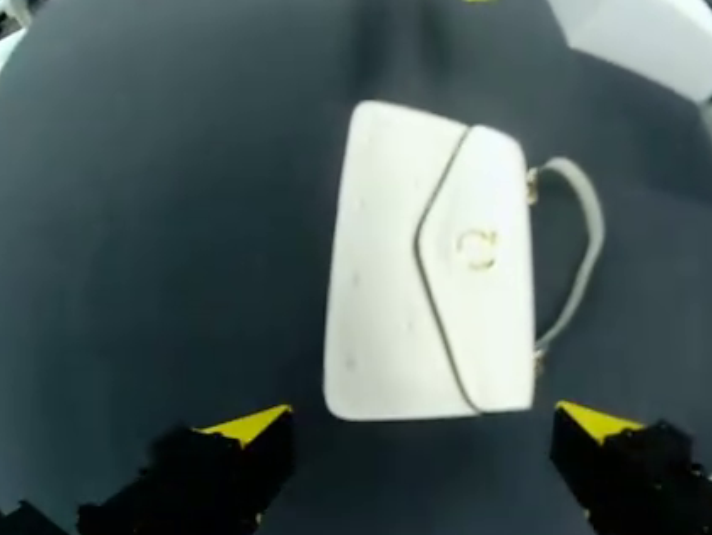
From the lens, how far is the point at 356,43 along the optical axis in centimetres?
32.1

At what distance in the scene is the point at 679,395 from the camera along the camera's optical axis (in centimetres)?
24.5

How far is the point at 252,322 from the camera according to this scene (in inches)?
9.82

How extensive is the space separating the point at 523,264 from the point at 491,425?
0.125 m

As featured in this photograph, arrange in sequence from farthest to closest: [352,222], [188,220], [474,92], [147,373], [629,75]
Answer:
[629,75] > [474,92] > [188,220] > [147,373] > [352,222]

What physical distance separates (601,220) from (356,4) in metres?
0.362

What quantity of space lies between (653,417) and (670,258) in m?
0.177

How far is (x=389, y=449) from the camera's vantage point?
23.2cm

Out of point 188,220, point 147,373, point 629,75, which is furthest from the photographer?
point 629,75

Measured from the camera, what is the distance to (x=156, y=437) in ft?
0.732

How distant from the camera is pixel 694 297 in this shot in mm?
274

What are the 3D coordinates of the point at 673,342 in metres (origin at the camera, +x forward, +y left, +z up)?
(0.260, -0.325, -0.078)

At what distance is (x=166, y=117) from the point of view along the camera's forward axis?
29.0cm

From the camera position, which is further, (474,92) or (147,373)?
(474,92)

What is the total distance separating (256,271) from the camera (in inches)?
10.18

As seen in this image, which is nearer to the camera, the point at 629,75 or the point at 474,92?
the point at 474,92

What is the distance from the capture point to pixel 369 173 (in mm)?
217

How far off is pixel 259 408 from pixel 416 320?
0.130 metres

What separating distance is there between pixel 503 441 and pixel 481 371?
93 millimetres

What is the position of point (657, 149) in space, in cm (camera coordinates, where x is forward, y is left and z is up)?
(32.1, -37.3, 15.8)

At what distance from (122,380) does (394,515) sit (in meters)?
0.232

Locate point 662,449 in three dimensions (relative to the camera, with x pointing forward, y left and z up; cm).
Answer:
(5.2, -6.8, -4.3)

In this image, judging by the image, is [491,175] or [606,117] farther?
[606,117]
